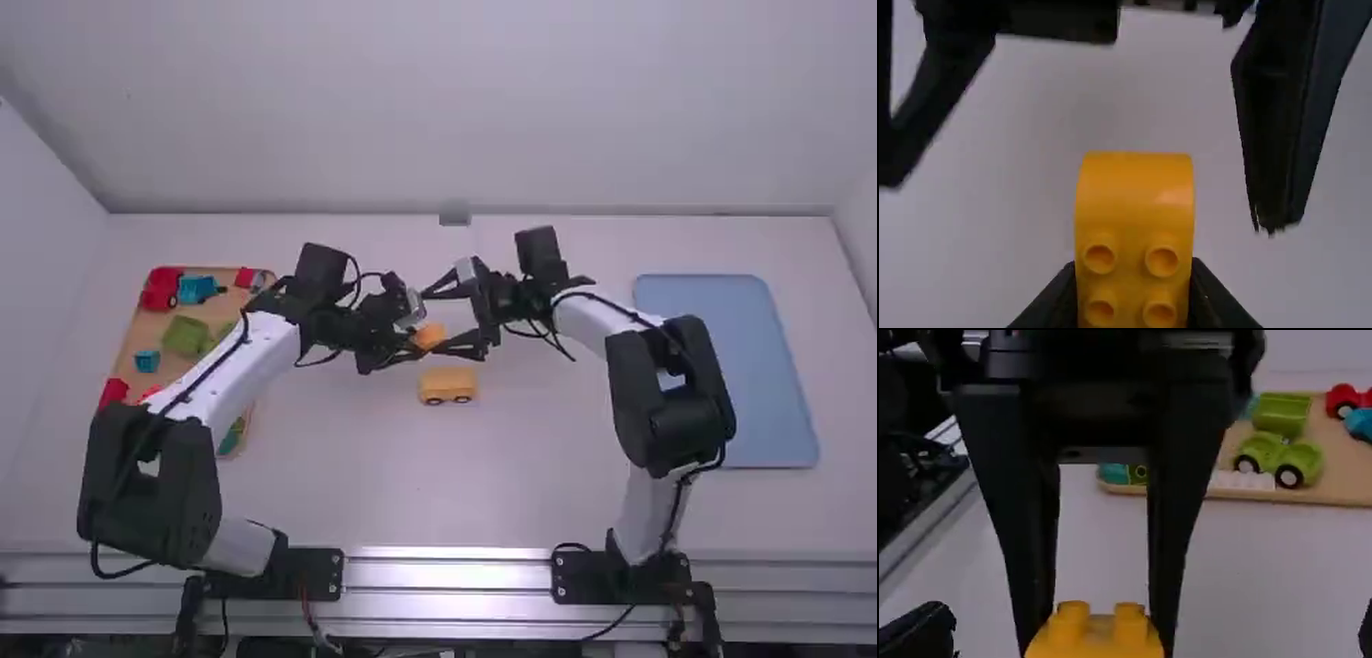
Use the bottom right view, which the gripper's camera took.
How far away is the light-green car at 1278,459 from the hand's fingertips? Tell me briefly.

I'd put it at 0.396 m.

